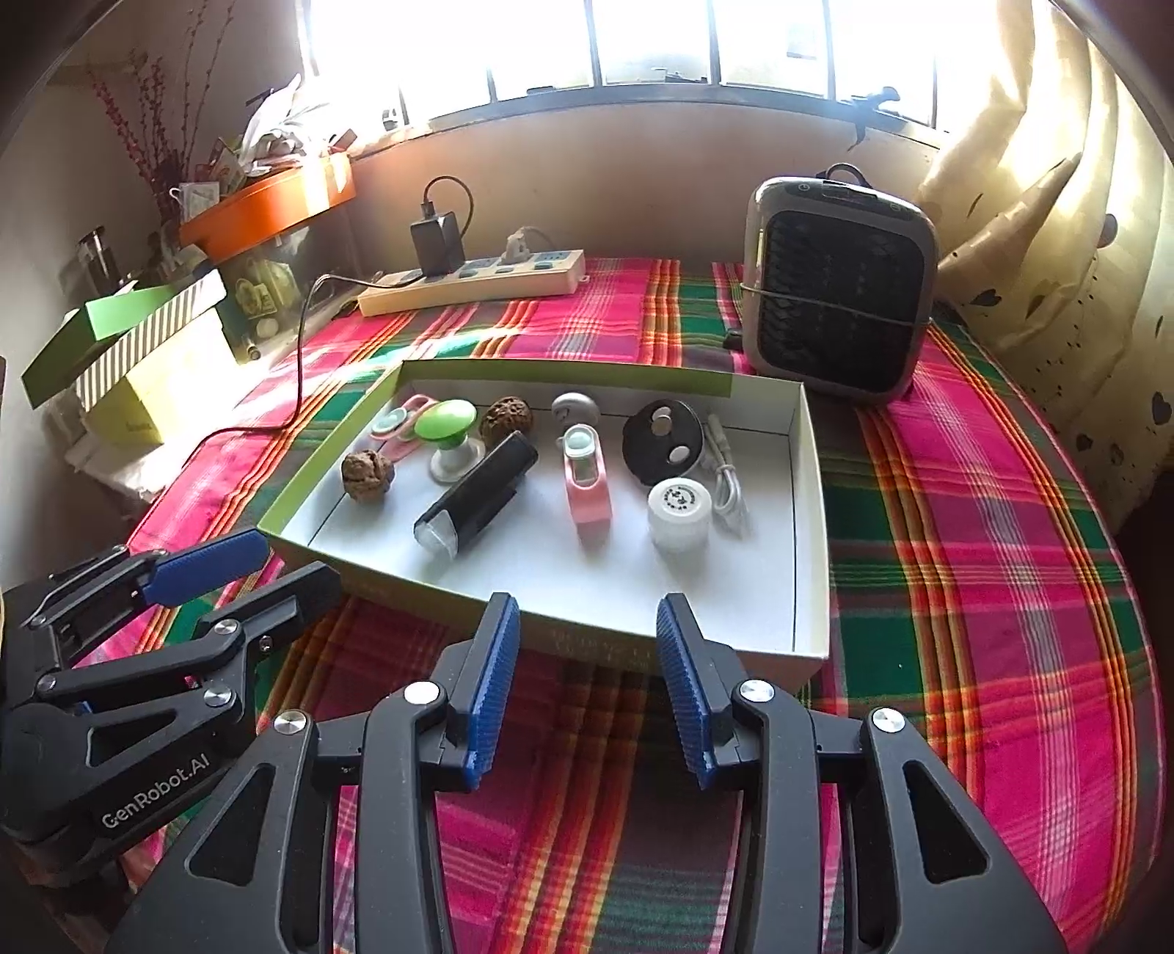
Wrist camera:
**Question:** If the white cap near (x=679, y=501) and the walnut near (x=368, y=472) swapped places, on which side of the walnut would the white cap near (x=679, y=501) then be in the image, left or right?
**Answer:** left

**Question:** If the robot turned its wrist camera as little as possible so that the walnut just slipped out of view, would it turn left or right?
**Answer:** right

